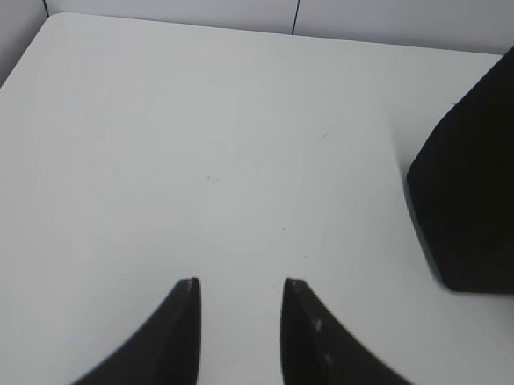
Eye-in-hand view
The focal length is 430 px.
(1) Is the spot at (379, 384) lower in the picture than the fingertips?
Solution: Yes.
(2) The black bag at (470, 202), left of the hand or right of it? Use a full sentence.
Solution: Relative to the end effector, the black bag at (470, 202) falls on the right.
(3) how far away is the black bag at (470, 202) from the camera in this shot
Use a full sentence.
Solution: The distance from the camera to the black bag at (470, 202) is 14.1 in.
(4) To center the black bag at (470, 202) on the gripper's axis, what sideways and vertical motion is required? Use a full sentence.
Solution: In gripper coordinates, pointing the fingers straight at the black bag at (470, 202) calls for a shift of 7.5 in right and 2.2 in down.
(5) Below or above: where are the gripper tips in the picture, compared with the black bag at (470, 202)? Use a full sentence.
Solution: The gripper tips appear below the black bag at (470, 202) in the picture.
